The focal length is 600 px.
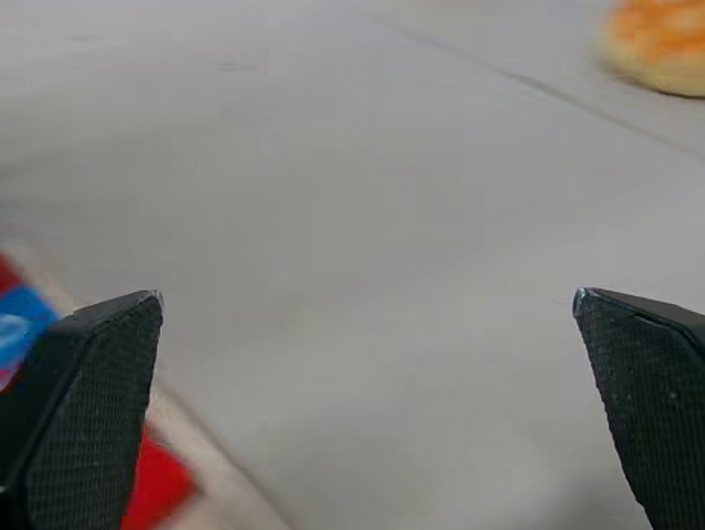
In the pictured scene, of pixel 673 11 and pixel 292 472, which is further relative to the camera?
pixel 673 11

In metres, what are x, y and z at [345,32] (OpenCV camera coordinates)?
(-0.004, -0.140, 0.359)

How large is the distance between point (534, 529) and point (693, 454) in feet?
0.232

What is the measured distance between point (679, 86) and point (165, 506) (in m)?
0.275

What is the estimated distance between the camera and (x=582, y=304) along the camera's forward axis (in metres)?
0.106

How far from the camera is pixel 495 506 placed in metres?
0.142

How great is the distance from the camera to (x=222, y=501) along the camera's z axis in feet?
0.482

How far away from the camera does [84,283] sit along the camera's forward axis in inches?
8.40

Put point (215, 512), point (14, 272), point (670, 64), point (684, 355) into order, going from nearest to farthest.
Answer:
point (684, 355) < point (215, 512) < point (14, 272) < point (670, 64)

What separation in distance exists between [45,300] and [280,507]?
4.36 inches

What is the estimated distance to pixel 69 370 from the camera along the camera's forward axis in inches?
2.61

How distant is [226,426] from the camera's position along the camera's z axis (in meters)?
0.167

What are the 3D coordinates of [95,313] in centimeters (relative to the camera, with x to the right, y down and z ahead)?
(-3.6, 0.7, 8.2)

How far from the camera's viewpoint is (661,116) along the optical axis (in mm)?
273

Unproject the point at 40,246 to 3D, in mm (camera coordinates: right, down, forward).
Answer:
(-122, -7, 227)

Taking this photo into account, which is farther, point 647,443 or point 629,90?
point 629,90

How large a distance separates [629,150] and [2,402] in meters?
0.254

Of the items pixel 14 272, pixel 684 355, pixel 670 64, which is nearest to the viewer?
pixel 684 355

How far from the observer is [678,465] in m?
0.078

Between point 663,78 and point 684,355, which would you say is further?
point 663,78

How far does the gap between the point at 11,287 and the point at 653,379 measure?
19.7 centimetres

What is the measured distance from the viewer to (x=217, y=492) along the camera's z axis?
14.9cm

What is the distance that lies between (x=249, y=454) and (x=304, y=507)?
0.022 metres
